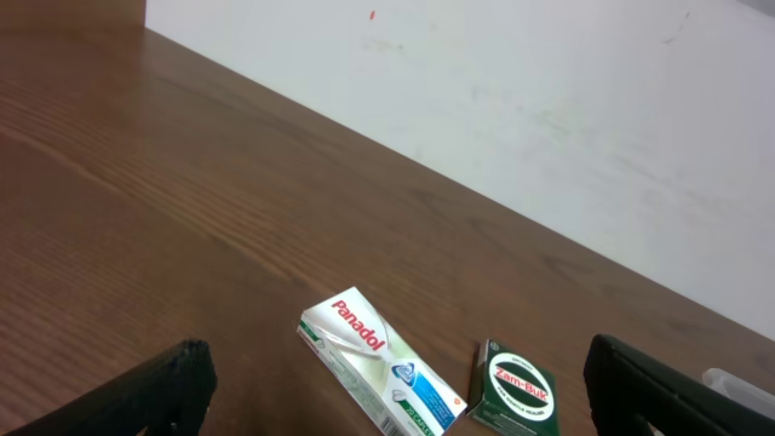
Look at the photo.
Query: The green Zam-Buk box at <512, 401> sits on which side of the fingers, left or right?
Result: That's right.
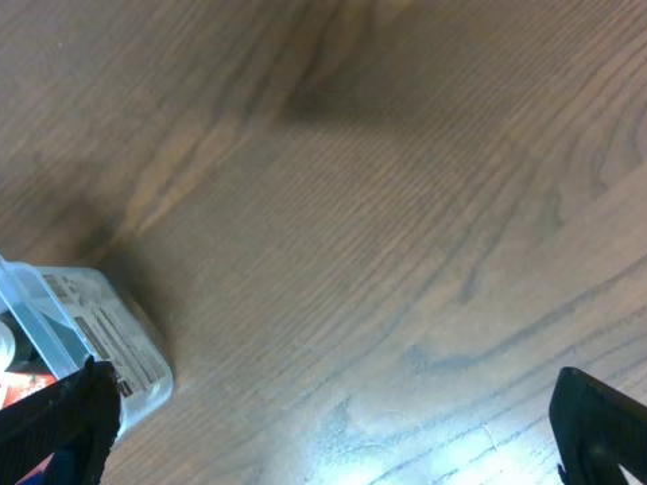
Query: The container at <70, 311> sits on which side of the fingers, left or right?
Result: That's left.
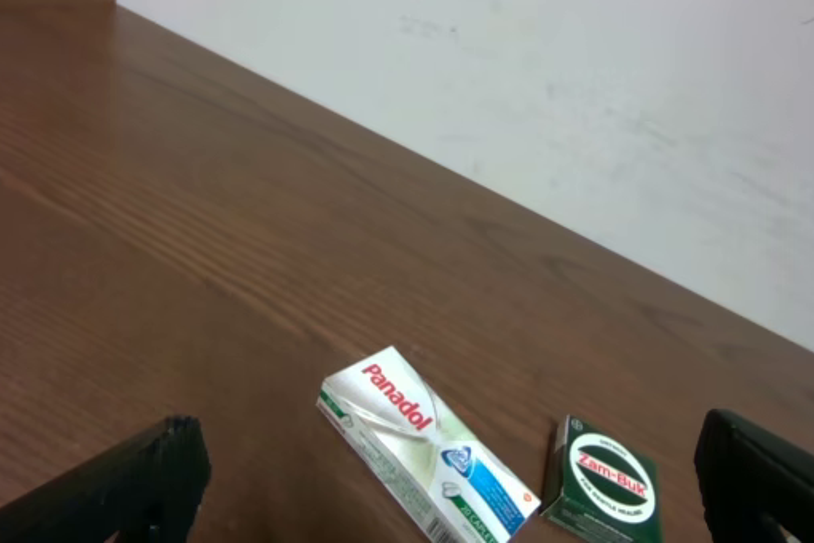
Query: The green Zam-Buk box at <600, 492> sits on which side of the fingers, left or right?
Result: That's right.
